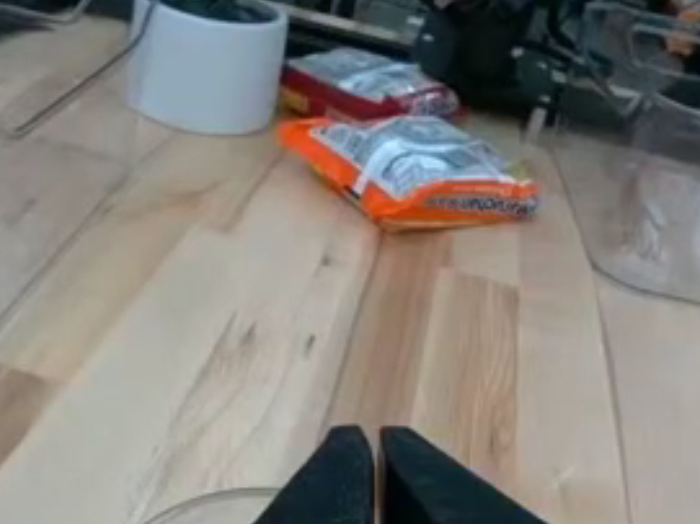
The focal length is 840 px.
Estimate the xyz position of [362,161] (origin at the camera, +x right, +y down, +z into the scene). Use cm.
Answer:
(0.7, -5.8, 49.7)

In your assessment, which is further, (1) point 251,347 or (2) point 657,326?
(2) point 657,326

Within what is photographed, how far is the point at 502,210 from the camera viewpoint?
1.730 feet

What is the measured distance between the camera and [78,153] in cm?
50.6

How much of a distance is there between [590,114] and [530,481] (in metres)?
0.486

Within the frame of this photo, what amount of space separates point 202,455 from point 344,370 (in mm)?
89

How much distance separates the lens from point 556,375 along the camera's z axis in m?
0.405

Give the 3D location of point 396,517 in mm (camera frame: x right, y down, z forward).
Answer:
(5, 27, 87)

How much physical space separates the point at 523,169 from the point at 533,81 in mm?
108

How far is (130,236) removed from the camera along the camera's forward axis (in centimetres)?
43.2

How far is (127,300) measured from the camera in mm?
381

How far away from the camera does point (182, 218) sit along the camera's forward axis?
0.461 m

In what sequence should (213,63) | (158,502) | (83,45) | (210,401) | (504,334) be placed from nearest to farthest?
(158,502) → (210,401) → (504,334) → (213,63) → (83,45)

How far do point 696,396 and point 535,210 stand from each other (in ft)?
0.644

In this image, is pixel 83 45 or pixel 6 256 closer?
pixel 6 256

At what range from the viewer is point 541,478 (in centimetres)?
33.5

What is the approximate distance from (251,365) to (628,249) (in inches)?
11.33

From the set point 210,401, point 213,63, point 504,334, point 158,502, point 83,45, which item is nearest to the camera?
point 158,502

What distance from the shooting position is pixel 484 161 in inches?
20.69

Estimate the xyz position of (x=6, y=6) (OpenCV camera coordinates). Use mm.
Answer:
(-279, -206, 673)

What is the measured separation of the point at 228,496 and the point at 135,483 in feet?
0.108

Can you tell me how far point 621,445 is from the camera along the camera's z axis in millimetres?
368

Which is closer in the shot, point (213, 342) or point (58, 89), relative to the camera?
point (213, 342)
